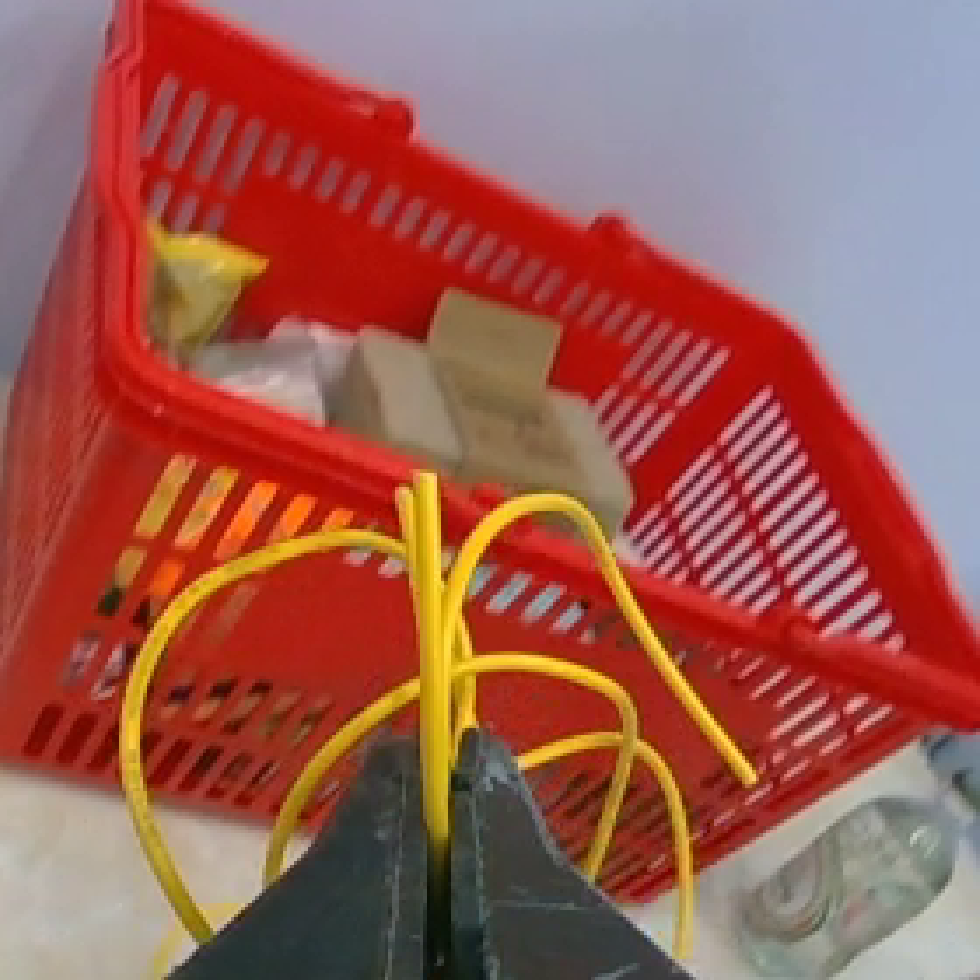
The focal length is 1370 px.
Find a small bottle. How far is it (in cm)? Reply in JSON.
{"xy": [883, 859], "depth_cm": 73.5}
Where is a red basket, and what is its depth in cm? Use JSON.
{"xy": [750, 551], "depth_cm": 79.2}
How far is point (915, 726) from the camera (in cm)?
63.3
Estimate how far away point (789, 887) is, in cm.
77.7
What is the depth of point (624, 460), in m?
0.88
